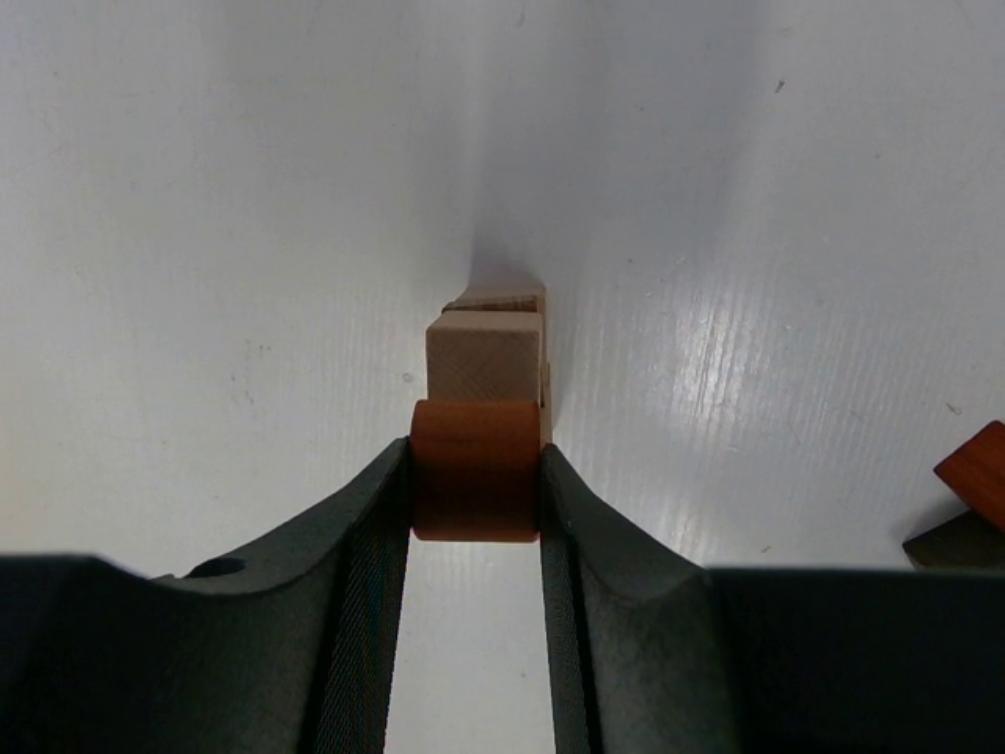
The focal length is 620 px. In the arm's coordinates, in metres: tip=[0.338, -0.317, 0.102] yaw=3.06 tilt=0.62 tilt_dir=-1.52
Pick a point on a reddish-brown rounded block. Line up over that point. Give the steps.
Reddish-brown rounded block: pixel (476, 470)
Spot straight below the gripper: (475, 453)
Gap right in the picture ≈ 0.002 m
Gap up in the picture ≈ -0.001 m
Picture right, in the arm's axes = (cos(yaw), sin(yaw)) = (cos(3.06), sin(3.06)) = (-0.997, 0.082)
Picture up, in the arm's axes = (-sin(yaw), cos(yaw)) = (-0.082, -0.997)
Move = gap right · picture right + gap up · picture up = 0.002 · (-0.997, 0.082) + (-0.001) · (-0.082, -0.997) = (-0.002, 0.001) m
Goal = tip + move = (0.338, -0.317) + (-0.002, 0.001) = (0.336, -0.316) m
Distance to move = √((-0.002)² + 0.001²) = 0.002 m
Lined up already (within 0.02 m)? 0.002 < 0.02, so yes
